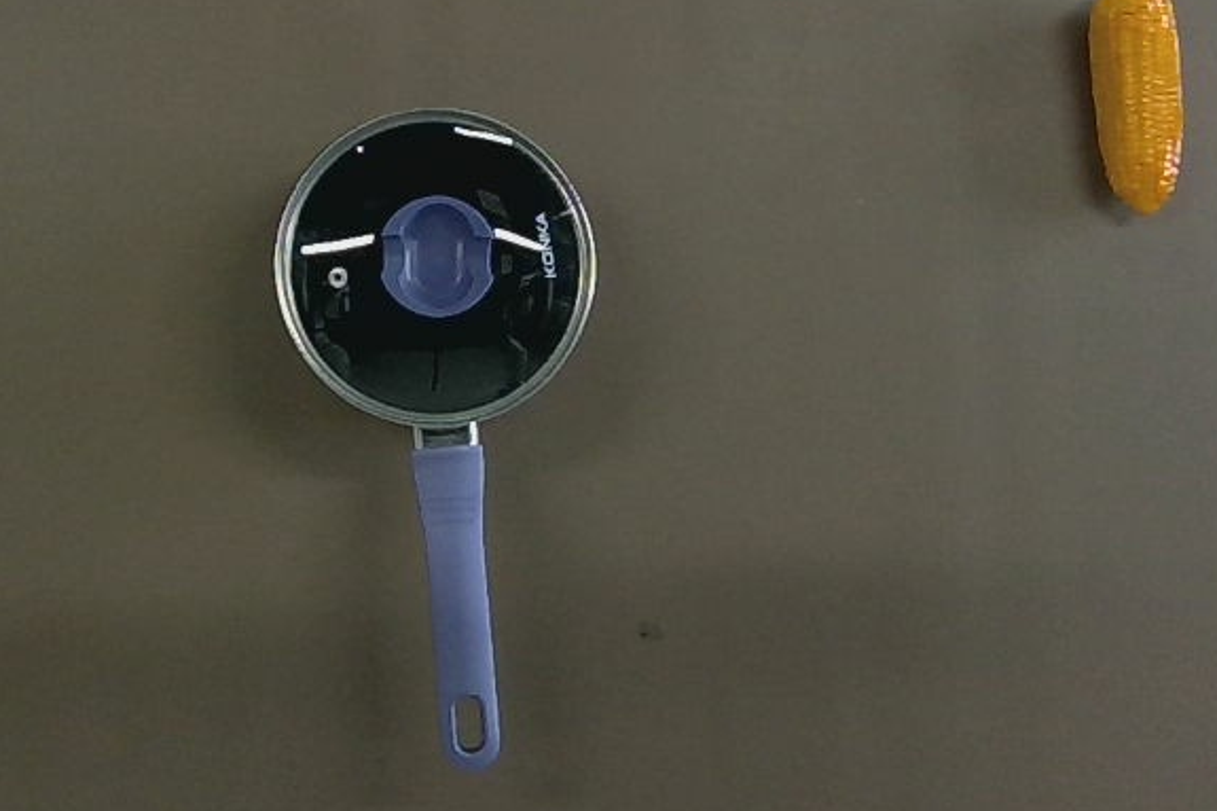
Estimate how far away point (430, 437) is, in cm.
80.3
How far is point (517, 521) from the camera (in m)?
0.857
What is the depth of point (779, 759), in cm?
84.6
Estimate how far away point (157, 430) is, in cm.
86.0
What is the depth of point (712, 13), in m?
0.898
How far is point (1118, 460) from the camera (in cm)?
86.3
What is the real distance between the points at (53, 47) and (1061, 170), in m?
0.624
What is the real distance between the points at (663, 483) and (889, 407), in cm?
14.4
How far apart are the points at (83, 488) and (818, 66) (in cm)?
51.4
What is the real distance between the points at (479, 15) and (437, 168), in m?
0.100
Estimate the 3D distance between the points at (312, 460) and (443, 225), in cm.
19.2
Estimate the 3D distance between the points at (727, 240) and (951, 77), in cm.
17.4
